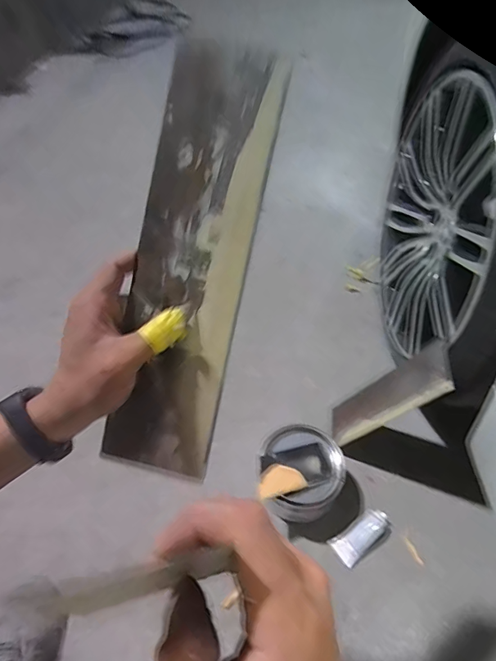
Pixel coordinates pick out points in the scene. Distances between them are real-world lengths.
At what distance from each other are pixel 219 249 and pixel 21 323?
1112 mm

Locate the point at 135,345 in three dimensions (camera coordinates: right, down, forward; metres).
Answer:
(-0.081, 0.011, 0.291)

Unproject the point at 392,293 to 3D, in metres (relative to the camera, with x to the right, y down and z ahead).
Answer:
(0.340, -0.087, 0.951)

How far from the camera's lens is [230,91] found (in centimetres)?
30.7

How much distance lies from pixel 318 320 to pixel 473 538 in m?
0.529

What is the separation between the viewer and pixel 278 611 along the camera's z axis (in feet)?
0.477

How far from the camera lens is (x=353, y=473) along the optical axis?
0.799 meters

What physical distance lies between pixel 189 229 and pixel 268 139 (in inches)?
3.55

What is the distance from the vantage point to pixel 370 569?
709 mm

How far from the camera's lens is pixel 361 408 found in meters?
0.779

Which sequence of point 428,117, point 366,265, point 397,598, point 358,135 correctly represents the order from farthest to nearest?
point 358,135
point 366,265
point 428,117
point 397,598

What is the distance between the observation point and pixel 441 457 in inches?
32.67

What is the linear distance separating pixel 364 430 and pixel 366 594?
0.890 feet

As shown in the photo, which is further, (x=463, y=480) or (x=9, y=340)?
(x=9, y=340)

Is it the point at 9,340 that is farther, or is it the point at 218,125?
the point at 9,340

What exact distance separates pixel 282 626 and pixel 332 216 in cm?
127.0

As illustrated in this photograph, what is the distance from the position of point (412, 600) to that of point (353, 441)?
268 mm

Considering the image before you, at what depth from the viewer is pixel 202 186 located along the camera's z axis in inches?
12.26

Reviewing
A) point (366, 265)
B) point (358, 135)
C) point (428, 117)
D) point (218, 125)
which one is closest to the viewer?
point (218, 125)

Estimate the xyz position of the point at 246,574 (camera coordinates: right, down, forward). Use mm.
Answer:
(-1, 88, 146)

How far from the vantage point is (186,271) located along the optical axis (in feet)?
1.042

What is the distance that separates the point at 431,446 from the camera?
2.766 ft

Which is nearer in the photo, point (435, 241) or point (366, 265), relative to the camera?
point (435, 241)
